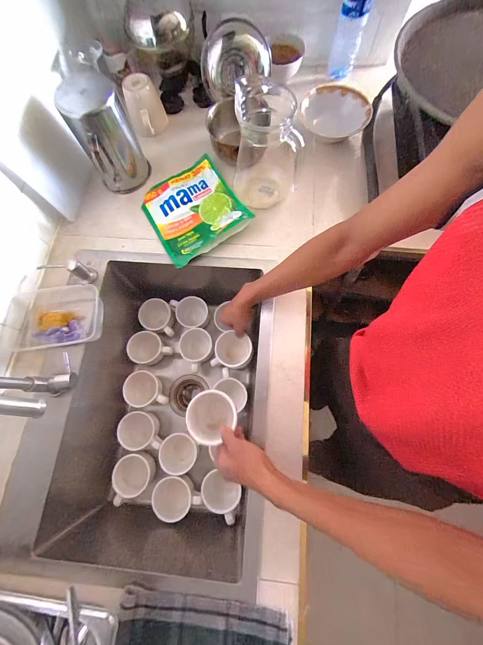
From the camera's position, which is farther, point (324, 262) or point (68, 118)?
point (68, 118)

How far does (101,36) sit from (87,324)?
0.68 metres

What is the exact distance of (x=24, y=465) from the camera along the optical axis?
0.56 meters

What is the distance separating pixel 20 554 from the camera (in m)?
0.48

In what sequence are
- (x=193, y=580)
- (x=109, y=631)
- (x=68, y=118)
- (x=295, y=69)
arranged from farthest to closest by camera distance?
(x=295, y=69), (x=68, y=118), (x=193, y=580), (x=109, y=631)

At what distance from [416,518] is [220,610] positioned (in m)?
0.34

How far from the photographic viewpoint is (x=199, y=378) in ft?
2.40

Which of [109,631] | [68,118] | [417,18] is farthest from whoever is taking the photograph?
[417,18]

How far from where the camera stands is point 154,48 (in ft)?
1.95

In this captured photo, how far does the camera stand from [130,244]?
596mm

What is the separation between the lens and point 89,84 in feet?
1.53

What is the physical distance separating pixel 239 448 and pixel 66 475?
48.0 cm

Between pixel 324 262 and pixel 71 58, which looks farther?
pixel 71 58

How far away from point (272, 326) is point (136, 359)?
1.221ft

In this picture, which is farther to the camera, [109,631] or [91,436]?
[91,436]

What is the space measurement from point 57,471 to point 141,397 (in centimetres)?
23.3

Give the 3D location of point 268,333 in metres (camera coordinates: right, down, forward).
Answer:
(0.055, 0.023, 0.537)

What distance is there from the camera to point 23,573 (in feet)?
1.41

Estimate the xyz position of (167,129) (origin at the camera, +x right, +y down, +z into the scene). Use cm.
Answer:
(-19.2, -50.0, 67.7)

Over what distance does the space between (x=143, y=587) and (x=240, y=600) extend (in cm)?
15.3

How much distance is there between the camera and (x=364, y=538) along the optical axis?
279 mm

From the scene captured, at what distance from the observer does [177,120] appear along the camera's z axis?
0.69 m

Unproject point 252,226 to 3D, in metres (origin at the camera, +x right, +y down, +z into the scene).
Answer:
(0.025, -0.217, 0.589)
